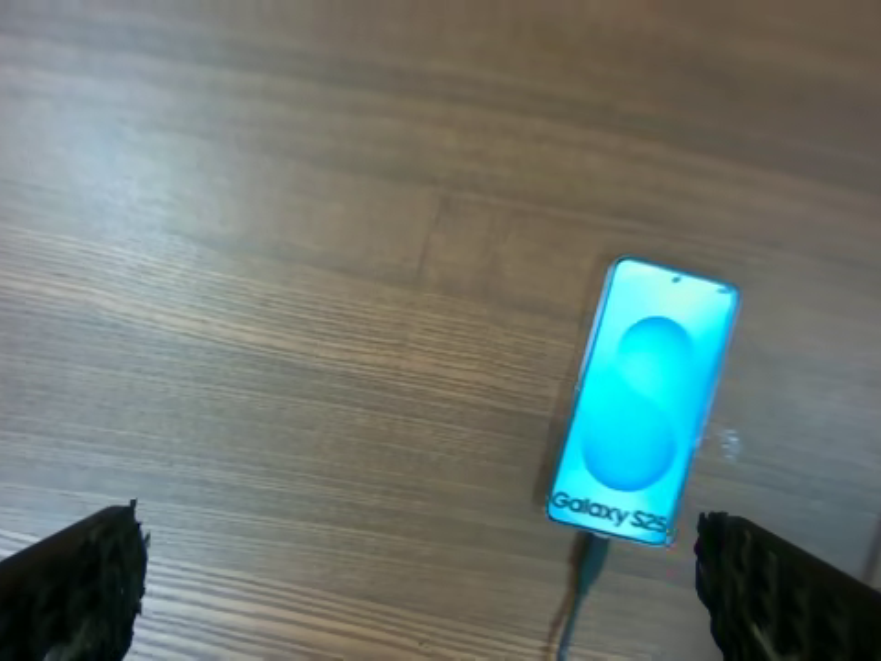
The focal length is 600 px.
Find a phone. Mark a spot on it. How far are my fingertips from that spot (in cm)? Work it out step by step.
Where the fingertips would meet: pixel (426, 543), depth: about 9.5 cm
Phone: pixel (661, 331), depth: about 31.4 cm
Ahead = object depth - fingertip depth = 31.4 - 9.5 = 21.9 cm
Right of the fingertips: about 12.2 cm
Down from the fingertips: about -3.4 cm
Total distance = sqrt(ahead^2 + right^2 + down^2) = sqrt(21.9^2 + 12.2^2 + (-3.4)^2) = 25.3 cm
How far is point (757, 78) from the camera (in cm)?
31.5
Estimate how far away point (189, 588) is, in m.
0.321
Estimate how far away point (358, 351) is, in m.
0.316
